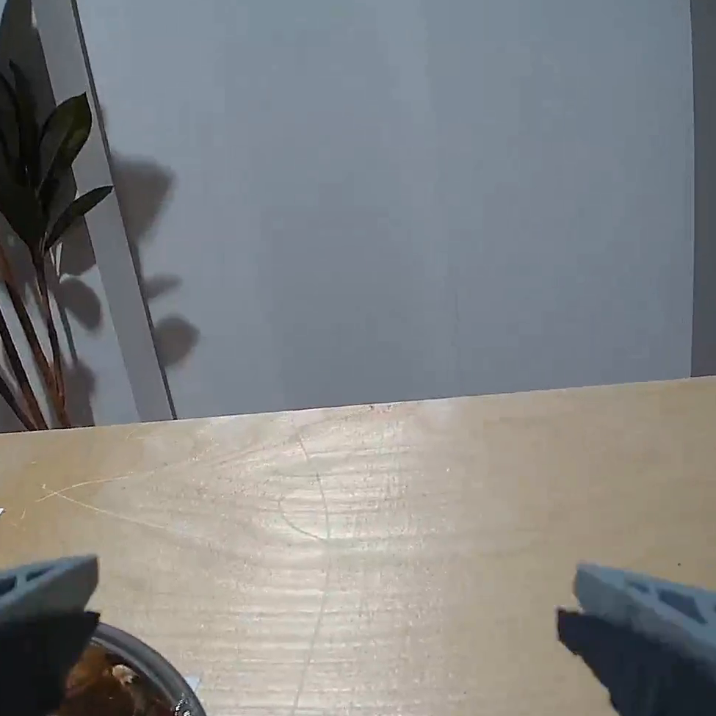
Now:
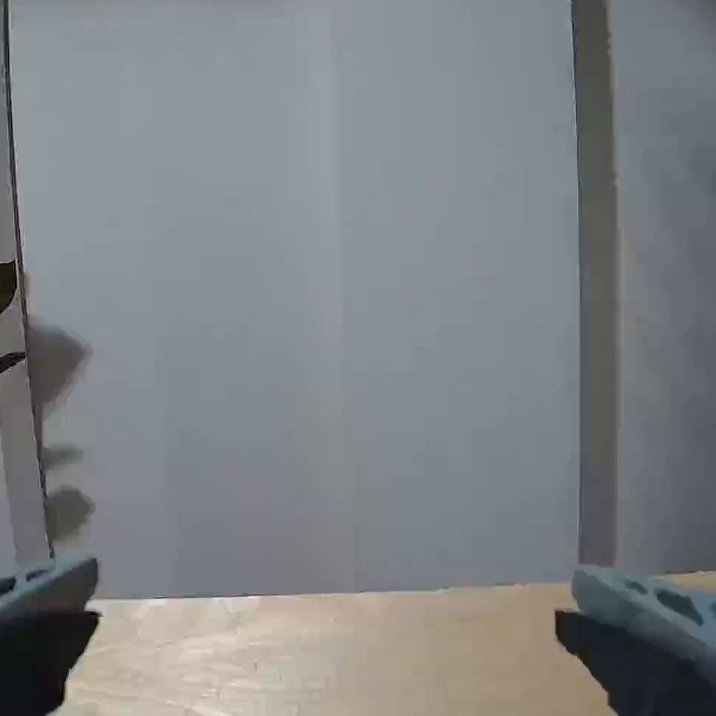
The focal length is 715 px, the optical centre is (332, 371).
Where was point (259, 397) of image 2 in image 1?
[349, 209]
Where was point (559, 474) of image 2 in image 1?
[669, 268]
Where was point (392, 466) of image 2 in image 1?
[490, 270]
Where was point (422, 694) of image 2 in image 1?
[482, 502]
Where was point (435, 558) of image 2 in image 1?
[539, 361]
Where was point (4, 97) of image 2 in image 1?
out of view
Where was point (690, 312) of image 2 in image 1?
out of view
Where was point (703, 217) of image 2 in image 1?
out of view
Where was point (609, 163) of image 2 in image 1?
out of view
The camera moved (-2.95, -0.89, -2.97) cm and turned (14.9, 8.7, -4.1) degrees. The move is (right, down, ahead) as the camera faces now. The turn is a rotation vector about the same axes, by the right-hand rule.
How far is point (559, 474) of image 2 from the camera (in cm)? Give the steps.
Same point in image 1: (669, 268)
Lens distortion: too large to triangulate
Depth by eye ≈ 157.9 cm
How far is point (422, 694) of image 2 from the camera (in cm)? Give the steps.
Same point in image 1: (482, 502)
Lens distortion: small
Without the rotation = (482, 502) rotated by (-14.9, -8.7, 4.1) degrees = (362, 712)
Shift in x = 362 − 422 = -60 px
Pixels from centre = 362 − 332 = 30 px
Depth = (focal length × move right − pixels from centre × move ahead) ÷ shift = (715 × (-2.95) − 30 × (-2.97)) ÷ (-60) = (-2109.25 − (-89.1)) ÷ (-60) = -2020.15 ÷ (-60) = 33.7 cm
